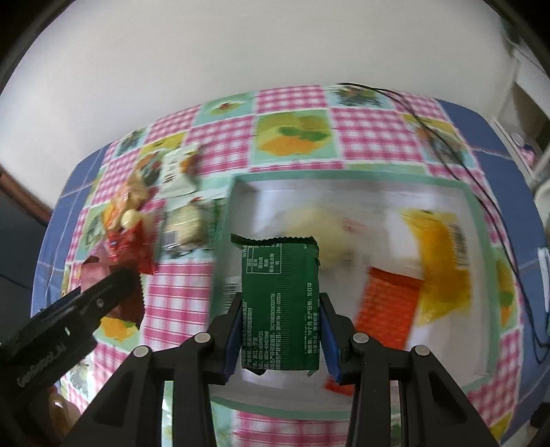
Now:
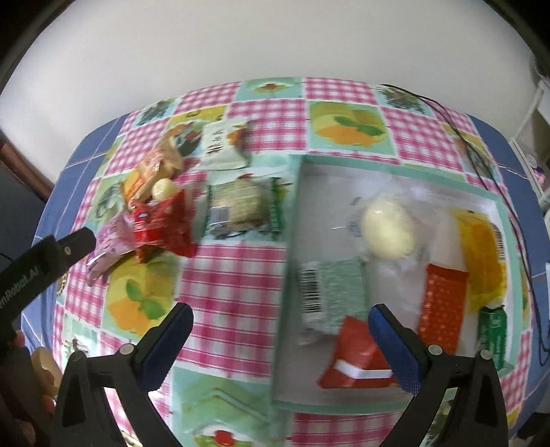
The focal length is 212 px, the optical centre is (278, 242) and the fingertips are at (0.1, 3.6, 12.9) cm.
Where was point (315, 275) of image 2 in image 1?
[235, 288]
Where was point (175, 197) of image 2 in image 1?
[136, 226]
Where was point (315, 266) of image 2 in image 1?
[236, 280]
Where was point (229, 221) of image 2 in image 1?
[176, 243]
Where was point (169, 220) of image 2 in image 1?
[131, 246]
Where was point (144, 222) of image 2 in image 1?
[114, 249]
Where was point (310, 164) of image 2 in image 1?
[243, 183]
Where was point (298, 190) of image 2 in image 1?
[229, 210]
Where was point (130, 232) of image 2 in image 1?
[107, 257]
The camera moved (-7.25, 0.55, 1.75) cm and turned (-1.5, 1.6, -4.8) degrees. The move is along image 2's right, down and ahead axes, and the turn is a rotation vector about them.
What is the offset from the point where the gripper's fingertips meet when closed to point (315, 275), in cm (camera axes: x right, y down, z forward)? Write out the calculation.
Same point in image 1: (235, 288)
Lens distortion: small
Corrected for the turn = (235, 288) rotated by (1.5, -1.6, 4.8) degrees = (226, 278)
Parallax in x = 226 − 315 = -89 px
Pixels from centre = 226 − 278 = -52 px
Depth = (focal length × move right − pixels from centre × move ahead) / parallax = (212 × (-7.25) − (-52) × 1.75) / (-89) = (-1537 − (-91)) / (-89) = -1446 / (-89) = 16.2 cm
Right of the camera = (x − centre x) × depth / focal length = (315 − 278) × 16.2 / 212 = 2.8 cm
Down from the camera = (y − centre y) × depth / focal length = (275 − 242) × 16.2 / 212 = 2.5 cm
From the fingertips = (right, down, depth) − fingertips = (2.8, 2.5, 16.2) − (0.1, 3.6, 12.9) = (2.7, -1.1, 3.3) cm
Would the fingertips close on that exact spot? no
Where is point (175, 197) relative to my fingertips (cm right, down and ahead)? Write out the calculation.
Same point in image 1: (136, 226)
Lens distortion: too large to triangulate
Depth by eye ≈ 18.8 cm
Right of the camera ≈ -10.2 cm
Down from the camera ≈ -4.4 cm
From the fingertips = (right, down, depth) − fingertips = (-10.2, -4.4, 18.8) − (0.1, 3.6, 12.9) = (-10.3, -8.0, 5.9) cm
Would the fingertips close on that exact spot? no
